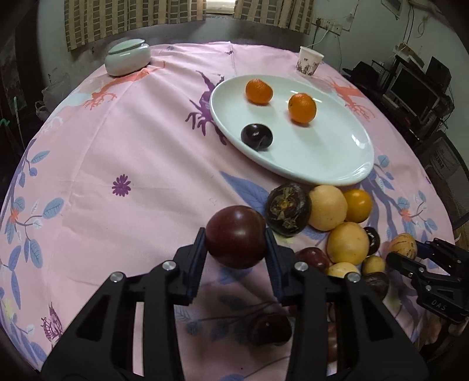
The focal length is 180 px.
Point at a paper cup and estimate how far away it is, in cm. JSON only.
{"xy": [310, 58], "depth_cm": 36.2}
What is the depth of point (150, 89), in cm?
28.7
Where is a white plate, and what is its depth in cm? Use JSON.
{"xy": [331, 151], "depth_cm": 22.9}
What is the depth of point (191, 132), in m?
0.221
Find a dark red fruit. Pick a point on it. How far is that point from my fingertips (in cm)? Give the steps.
Where the fingertips would meet: at (234, 232), depth ≈ 13.1 cm
Dark red fruit: at (235, 240), depth ≈ 10.0 cm
Forward = object depth - fingertip depth = 10.0 - 13.1 = -3.1 cm
Right of the fingertips ≈ 0.1 cm
Down from the fingertips ≈ -0.4 cm
Distance = sqrt(forward^2 + right^2 + down^2) = sqrt((-3.1)^2 + 0.1^2 + (-0.4)^2) = 3.1 cm
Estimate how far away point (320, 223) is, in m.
0.148
